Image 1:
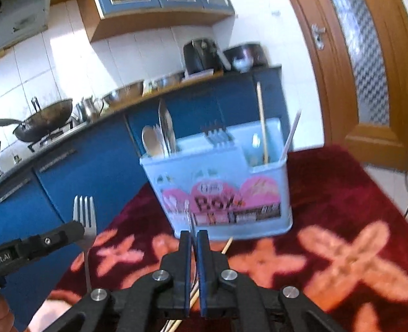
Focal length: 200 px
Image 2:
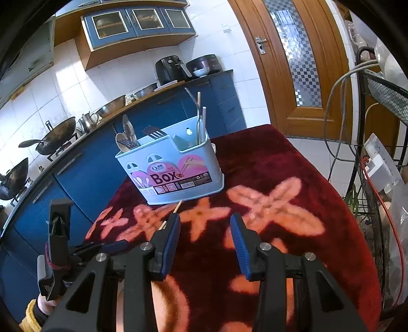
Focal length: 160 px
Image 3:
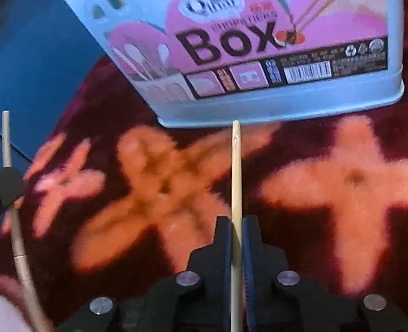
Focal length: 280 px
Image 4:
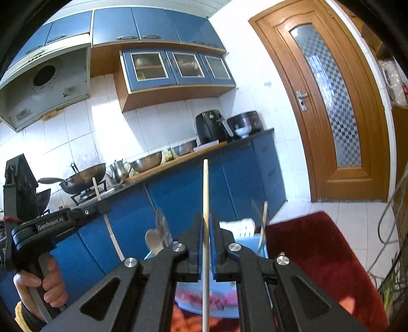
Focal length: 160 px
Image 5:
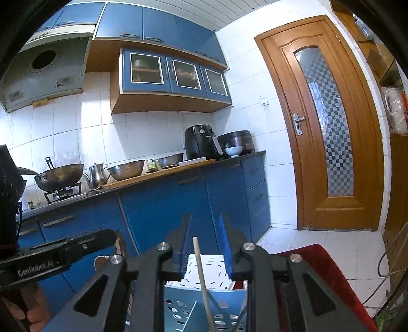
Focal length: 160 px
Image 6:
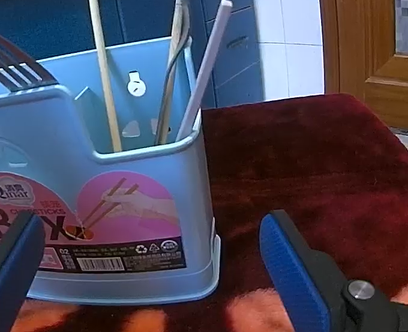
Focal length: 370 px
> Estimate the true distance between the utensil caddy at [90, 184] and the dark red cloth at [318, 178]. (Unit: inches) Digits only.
7.9
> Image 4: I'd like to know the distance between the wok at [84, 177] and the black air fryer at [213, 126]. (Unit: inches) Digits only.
37.8
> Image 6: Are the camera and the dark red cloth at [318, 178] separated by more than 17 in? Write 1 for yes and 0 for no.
0
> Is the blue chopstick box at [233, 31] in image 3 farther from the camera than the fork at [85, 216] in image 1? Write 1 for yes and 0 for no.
0
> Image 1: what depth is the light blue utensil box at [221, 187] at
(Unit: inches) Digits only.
9.6
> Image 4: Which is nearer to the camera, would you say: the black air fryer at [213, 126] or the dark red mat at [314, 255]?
dark red mat
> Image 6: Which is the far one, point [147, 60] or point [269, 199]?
point [269, 199]
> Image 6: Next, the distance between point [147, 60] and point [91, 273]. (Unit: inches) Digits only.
5.0
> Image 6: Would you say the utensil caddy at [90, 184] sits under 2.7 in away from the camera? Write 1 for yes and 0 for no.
0
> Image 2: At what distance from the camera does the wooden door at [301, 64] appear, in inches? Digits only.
34.3
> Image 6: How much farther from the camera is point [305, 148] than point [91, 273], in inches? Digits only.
5.7
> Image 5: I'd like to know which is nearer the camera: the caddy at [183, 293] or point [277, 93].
caddy at [183, 293]
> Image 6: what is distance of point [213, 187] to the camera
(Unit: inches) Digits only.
12.5
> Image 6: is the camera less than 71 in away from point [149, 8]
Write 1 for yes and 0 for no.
1
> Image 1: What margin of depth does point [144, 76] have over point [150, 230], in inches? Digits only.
34.5
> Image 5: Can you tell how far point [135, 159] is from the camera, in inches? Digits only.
43.4
